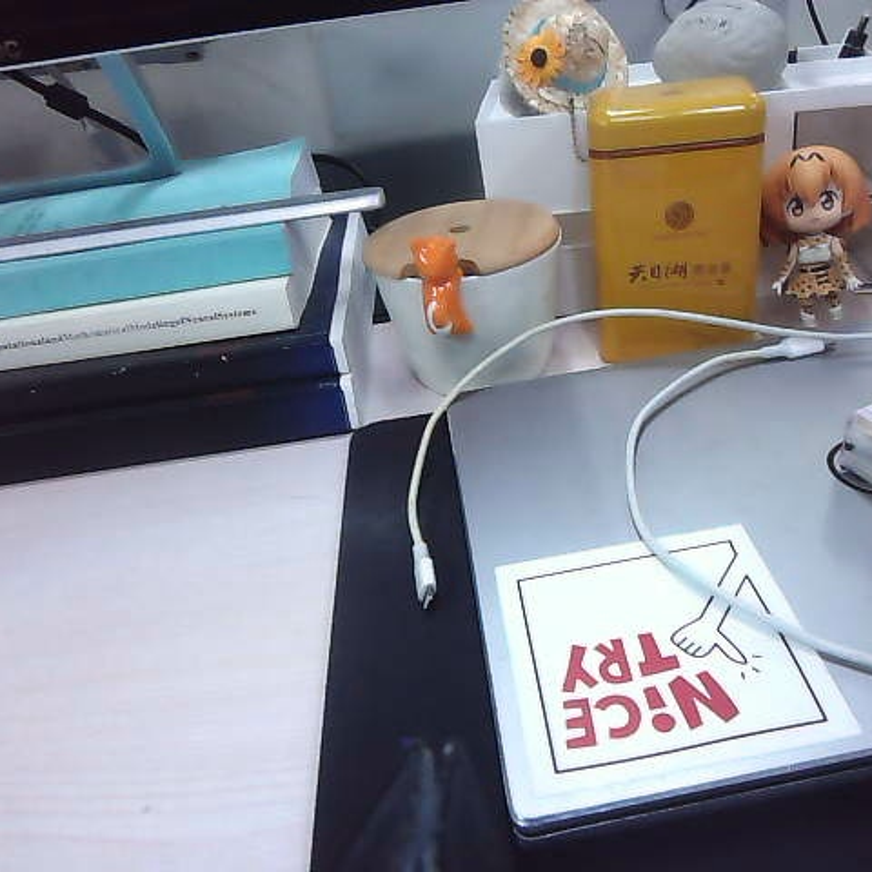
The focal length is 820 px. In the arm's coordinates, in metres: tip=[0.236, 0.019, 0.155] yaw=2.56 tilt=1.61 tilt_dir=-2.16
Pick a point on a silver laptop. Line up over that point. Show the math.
Silver laptop: at (836, 600)
Going straight down, the gripper lands: below the image
Offset right in the image: about 0.095 m
Offset up in the image: about 0.141 m
Image right, in the arm's axes = (cos(yaw), sin(yaw)) = (cos(2.56), sin(2.56)) = (-0.836, 0.549)
Image up, in the arm's axes = (-sin(yaw), cos(yaw)) = (-0.549, -0.836)
Move = offset right * image right + offset up * image up = 0.095 * (-0.836, 0.549) + 0.141 * (-0.549, -0.836) = (-0.157, -0.066) m
New position = tip + move = (0.236, 0.019) + (-0.157, -0.066) = (0.079, -0.047) m
Length of the move = sqrt((-0.157)^2 + (-0.066)^2) = 0.170 m
Lined up to begin with (within 0.02 m)? 0.170 >= 0.02, so no
